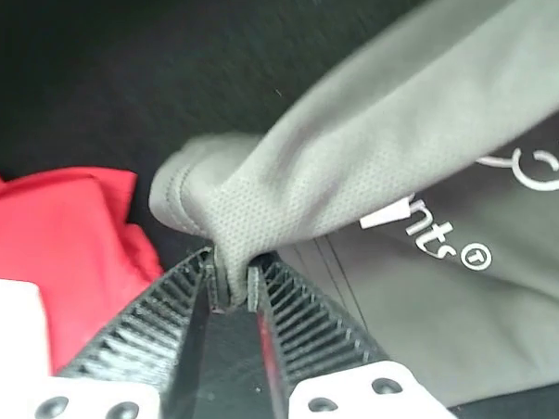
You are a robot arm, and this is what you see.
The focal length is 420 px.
lens-to-point x=89, y=406 distance: 0.070 meters
point x=377, y=356 camera range: 0.088 meters
point x=346, y=407 → point x=253, y=266 length: 0.056 meters
larger camera distance point x=123, y=402 or point x=253, y=266: point x=253, y=266
point x=273, y=241 depth value: 0.124 meters
3D dist point x=273, y=241 to point x=377, y=356: 0.047 meters
